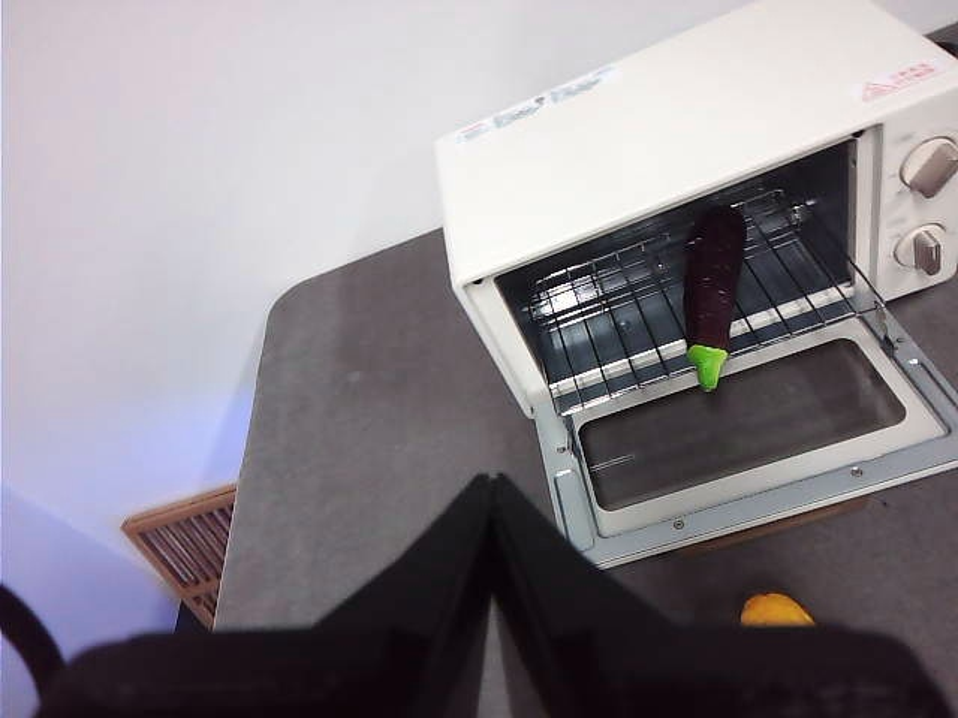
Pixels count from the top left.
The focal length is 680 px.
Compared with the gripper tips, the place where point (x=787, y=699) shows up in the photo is lower.
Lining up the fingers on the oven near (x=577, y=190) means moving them 6.1 cm right and 1.4 cm up.
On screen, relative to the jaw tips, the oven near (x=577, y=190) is higher.
